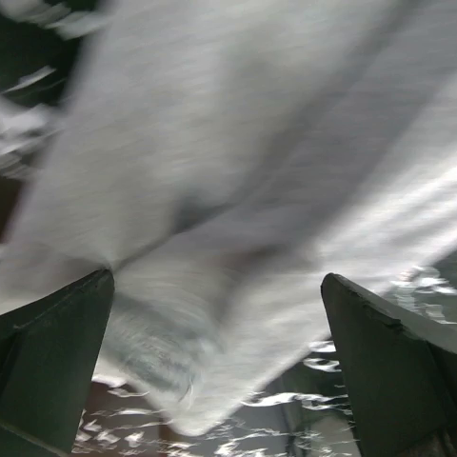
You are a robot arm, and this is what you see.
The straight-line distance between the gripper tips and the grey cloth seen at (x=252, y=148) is 5 cm.
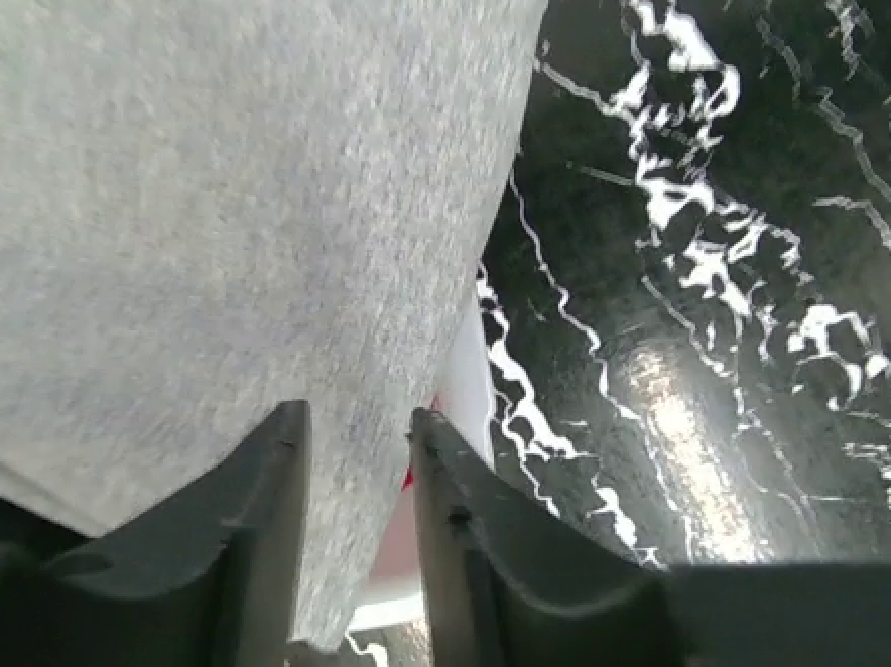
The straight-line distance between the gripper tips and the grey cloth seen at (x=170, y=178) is 13 cm.
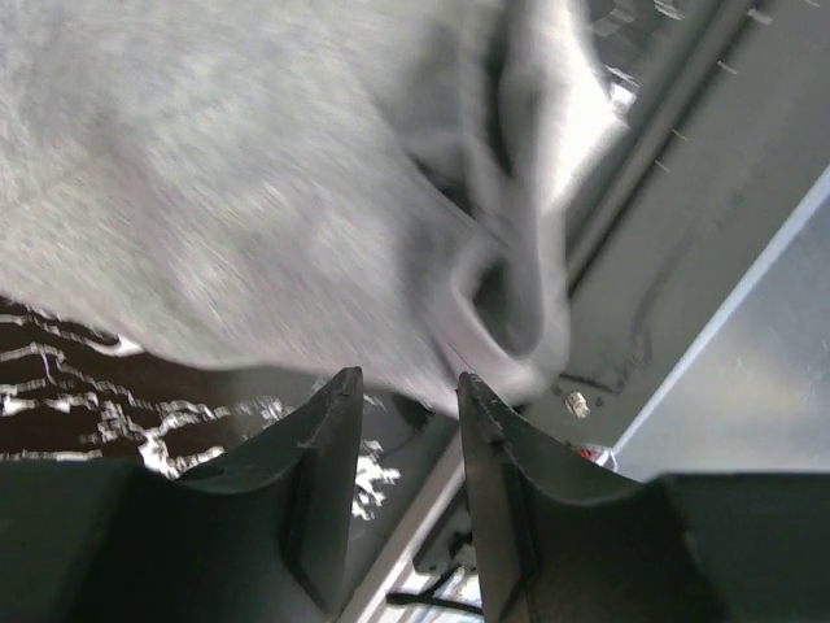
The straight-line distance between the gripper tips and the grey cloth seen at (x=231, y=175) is 11 cm.
